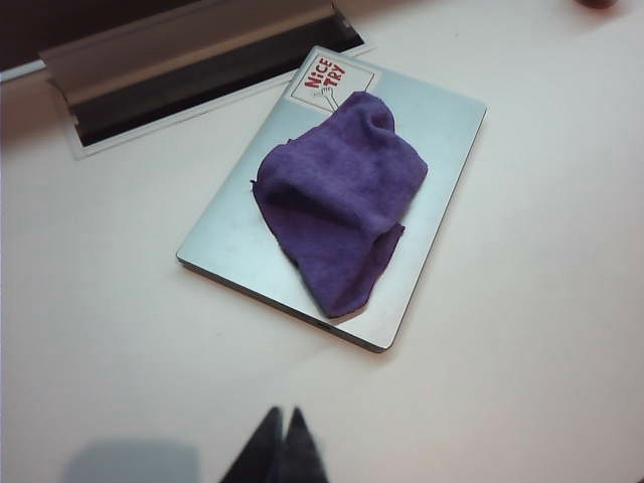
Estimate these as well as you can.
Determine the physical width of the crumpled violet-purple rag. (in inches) I'd estimate 6.8 in.
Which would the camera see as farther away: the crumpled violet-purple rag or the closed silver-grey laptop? The farther one is the closed silver-grey laptop.
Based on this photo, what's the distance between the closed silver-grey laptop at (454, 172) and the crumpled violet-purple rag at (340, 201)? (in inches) Roughly 6.3 in in a straight line.
